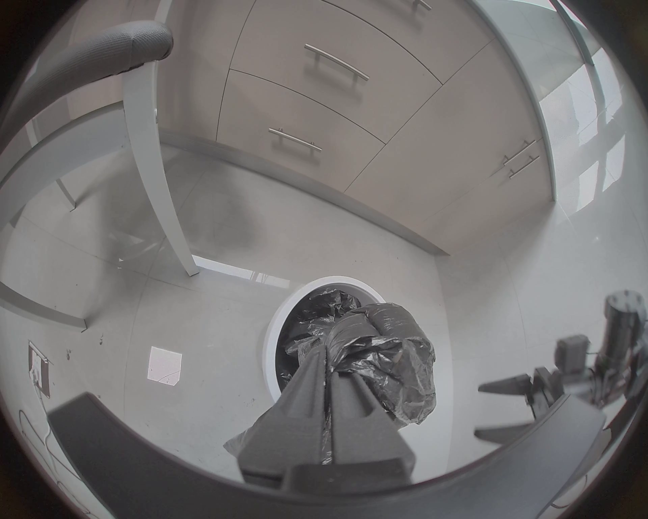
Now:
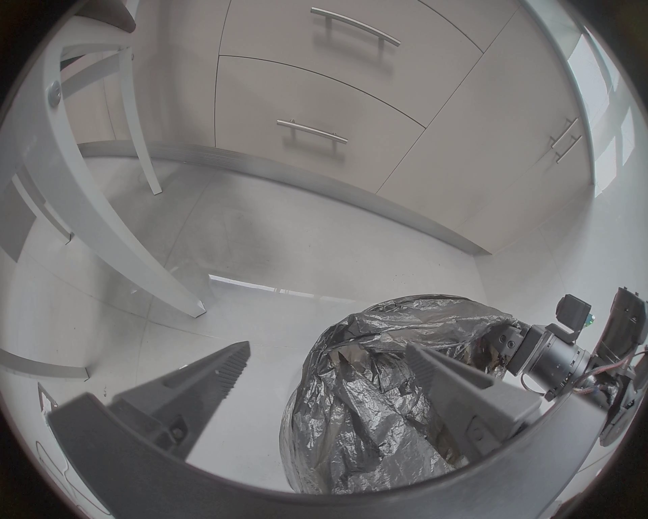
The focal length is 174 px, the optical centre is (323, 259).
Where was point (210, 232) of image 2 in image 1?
[205, 212]
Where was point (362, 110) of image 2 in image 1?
[336, 127]
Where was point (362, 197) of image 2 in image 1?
[334, 195]
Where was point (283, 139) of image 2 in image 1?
[272, 142]
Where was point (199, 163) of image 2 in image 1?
[198, 151]
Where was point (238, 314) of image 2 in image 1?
[224, 277]
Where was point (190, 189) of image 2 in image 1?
[189, 173]
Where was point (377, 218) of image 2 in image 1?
[346, 214]
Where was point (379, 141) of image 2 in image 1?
[348, 152]
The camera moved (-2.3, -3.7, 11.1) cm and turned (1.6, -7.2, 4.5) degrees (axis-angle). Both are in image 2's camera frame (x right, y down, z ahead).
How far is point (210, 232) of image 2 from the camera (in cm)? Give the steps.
Same point in image 1: (205, 212)
Lens distortion: too large to triangulate
Depth ≈ 37.0 cm
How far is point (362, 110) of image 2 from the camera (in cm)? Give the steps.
Same point in image 1: (336, 127)
Lens distortion: too large to triangulate
Depth ≈ 28.1 cm
